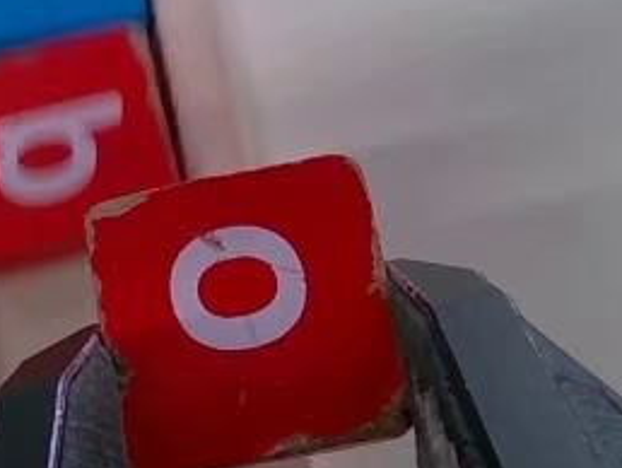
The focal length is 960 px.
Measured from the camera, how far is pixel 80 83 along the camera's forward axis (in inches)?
5.05

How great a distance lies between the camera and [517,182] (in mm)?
143

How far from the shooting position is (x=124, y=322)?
9.7 cm

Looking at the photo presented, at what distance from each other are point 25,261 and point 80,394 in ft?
0.137

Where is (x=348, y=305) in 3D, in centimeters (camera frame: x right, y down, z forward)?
(0.4, 0.7, 10.0)

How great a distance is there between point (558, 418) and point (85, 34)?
8.9 cm

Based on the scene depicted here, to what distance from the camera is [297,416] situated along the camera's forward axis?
0.098 meters

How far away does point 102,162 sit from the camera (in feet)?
0.409

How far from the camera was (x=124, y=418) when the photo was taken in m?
0.095

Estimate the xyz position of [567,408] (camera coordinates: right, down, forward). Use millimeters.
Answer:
(18, 13, 72)

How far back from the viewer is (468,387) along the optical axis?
0.074 m

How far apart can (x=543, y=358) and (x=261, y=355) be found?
0.102 feet

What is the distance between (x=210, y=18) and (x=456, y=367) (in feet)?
0.261

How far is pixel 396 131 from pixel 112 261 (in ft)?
0.191

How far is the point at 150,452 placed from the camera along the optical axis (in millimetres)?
96

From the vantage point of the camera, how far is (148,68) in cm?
13.0

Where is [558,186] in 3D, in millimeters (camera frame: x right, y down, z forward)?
(35, -7, 144)

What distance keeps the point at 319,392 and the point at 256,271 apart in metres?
0.014
